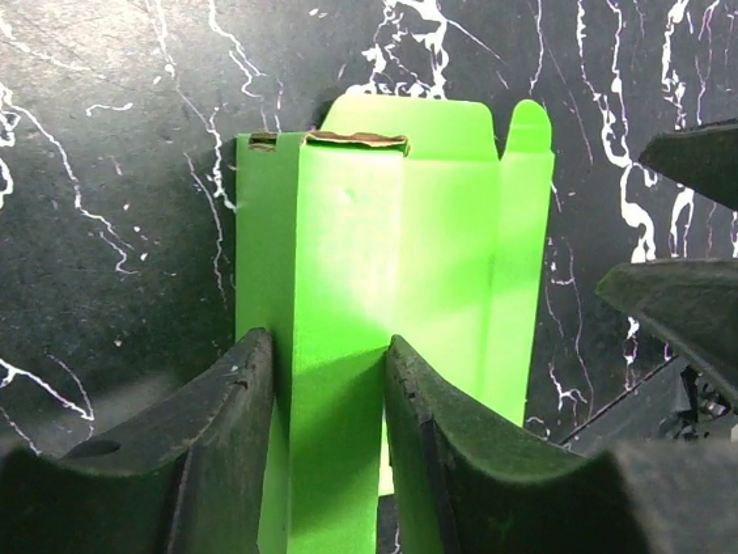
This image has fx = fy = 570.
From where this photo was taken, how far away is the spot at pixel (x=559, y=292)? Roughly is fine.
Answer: About 29 cm.
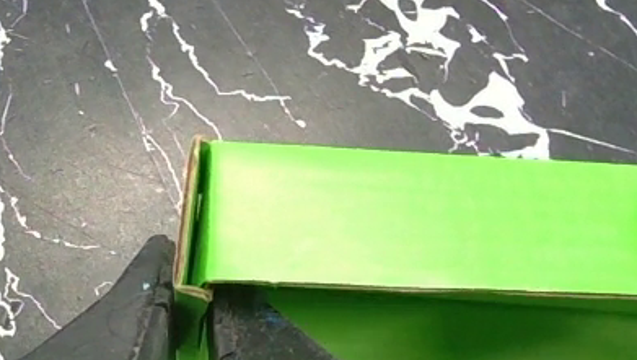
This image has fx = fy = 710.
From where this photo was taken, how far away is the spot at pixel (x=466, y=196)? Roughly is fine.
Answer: About 11 cm.
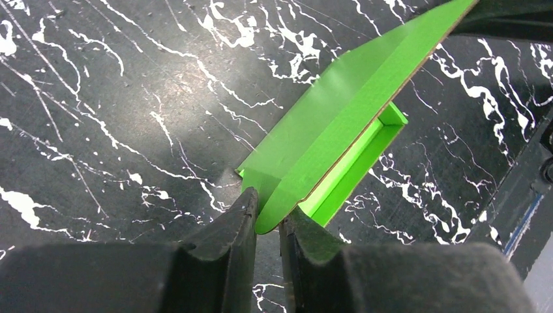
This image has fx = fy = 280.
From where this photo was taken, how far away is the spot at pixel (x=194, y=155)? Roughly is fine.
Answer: About 21 cm.
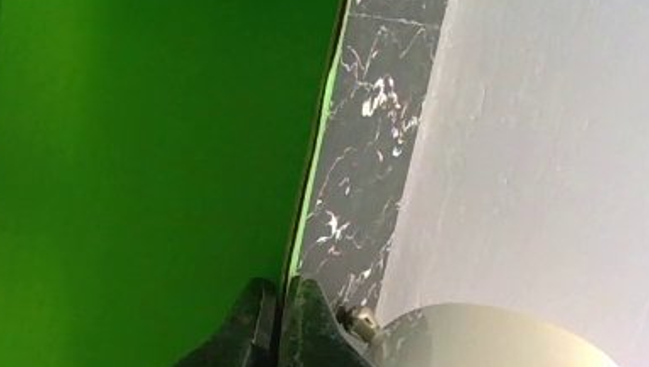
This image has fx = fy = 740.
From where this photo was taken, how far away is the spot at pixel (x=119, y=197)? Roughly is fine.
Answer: About 16 cm.
